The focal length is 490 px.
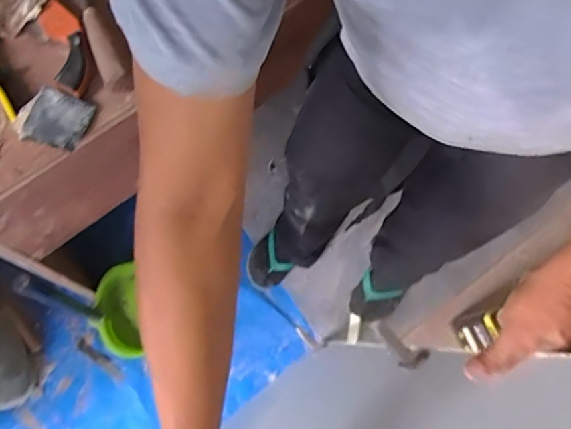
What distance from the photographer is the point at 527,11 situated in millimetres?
270

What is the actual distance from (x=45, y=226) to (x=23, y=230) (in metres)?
0.039

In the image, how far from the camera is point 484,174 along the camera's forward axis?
136.6cm

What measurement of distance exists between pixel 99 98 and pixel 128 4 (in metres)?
0.400

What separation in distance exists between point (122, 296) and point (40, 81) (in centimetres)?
78.7

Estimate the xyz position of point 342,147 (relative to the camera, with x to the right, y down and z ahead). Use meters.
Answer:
(0.071, -0.091, 0.661)

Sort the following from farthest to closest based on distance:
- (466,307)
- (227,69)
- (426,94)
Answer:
(466,307) → (426,94) → (227,69)

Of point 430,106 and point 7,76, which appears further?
point 7,76

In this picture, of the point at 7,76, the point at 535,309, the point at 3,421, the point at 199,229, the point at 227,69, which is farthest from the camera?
the point at 3,421

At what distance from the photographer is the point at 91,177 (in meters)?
0.704

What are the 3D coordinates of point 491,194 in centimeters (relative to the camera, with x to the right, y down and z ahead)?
(51.4, -6.0, 135.5)

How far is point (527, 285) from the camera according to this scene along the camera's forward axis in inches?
19.68

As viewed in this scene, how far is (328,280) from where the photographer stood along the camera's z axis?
1.371 metres

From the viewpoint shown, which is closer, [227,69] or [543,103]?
[227,69]

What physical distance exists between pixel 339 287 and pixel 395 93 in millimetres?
963

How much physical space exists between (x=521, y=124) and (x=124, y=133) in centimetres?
47.9

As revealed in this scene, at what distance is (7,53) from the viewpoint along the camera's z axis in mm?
607

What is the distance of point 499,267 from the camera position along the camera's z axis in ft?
4.672

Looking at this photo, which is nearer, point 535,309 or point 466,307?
point 535,309

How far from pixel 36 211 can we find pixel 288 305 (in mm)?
796

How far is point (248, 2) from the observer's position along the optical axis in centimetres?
23.8

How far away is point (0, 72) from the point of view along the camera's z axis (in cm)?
58.9

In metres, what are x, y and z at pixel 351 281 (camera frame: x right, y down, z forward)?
(0.163, 0.171, 1.370)
